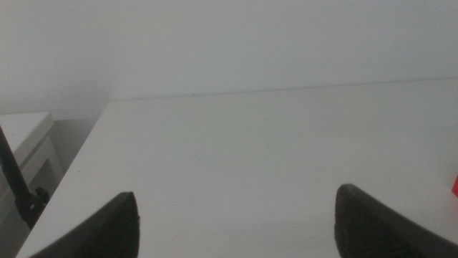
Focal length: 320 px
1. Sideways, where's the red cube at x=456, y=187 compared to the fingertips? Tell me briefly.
Around 0.255 metres to the right.
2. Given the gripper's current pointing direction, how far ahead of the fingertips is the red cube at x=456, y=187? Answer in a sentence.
The red cube at x=456, y=187 is 0.220 metres ahead.
